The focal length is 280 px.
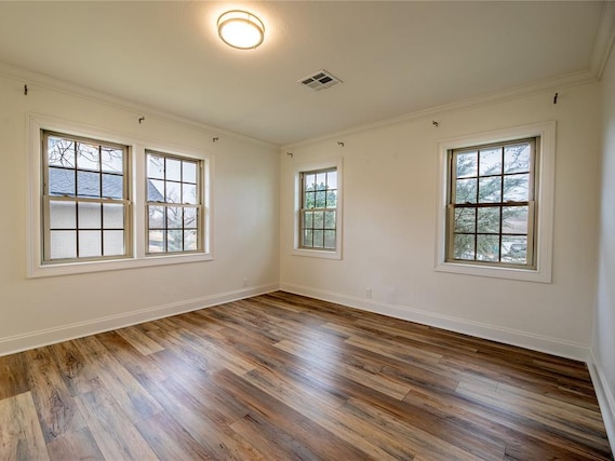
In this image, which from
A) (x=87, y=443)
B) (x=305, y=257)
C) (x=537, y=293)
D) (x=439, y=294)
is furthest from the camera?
(x=305, y=257)

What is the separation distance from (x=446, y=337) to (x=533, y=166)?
2.06 metres

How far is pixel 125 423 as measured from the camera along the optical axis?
5.69 feet

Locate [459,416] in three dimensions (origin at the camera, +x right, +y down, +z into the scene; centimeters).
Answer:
(101, 124, 195)

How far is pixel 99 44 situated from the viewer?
2.24 m

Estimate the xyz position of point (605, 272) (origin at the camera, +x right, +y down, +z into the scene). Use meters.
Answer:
(2.31, 0.33, 2.32)

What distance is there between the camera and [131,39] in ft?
7.18

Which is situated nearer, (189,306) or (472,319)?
(472,319)

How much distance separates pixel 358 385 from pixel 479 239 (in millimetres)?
2311

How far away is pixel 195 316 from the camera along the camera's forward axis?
12.3ft

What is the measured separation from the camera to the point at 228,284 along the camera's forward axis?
4503 mm

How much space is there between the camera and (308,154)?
4.92 m

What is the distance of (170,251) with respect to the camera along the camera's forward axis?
153 inches

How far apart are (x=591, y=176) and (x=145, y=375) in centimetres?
434

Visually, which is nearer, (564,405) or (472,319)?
(564,405)

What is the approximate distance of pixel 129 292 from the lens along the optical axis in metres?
3.39

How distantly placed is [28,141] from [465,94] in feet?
14.9

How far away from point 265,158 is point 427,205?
2825 millimetres

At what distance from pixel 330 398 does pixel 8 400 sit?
2.30 metres

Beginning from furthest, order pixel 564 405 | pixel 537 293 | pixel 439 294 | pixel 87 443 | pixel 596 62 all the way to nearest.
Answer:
pixel 439 294, pixel 537 293, pixel 596 62, pixel 564 405, pixel 87 443

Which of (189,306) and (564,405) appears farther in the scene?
(189,306)

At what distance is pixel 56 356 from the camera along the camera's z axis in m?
2.55

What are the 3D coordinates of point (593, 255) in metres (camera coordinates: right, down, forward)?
(2.63, 0.23, 2.74)
